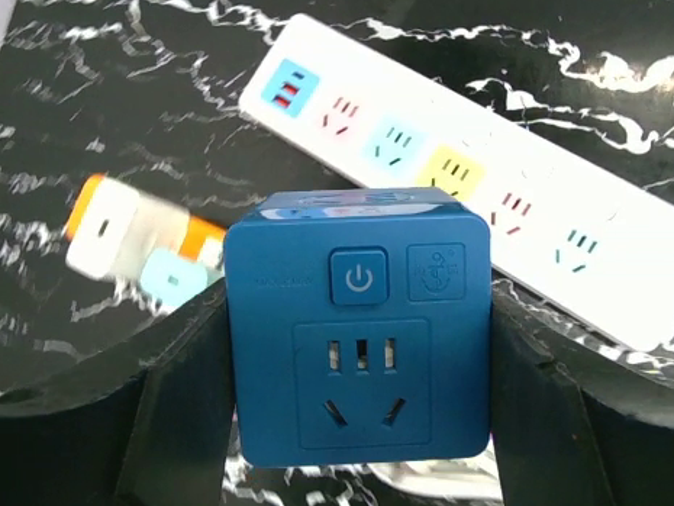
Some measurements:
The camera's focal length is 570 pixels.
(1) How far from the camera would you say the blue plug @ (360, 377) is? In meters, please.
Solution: around 0.128 m
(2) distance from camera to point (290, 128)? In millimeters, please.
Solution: around 372 mm
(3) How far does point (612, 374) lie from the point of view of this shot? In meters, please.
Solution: around 0.088 m
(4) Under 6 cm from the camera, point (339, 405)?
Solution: no
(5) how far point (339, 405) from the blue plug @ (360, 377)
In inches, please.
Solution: around 0.3 in
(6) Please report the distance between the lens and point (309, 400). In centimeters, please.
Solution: around 13.0 cm
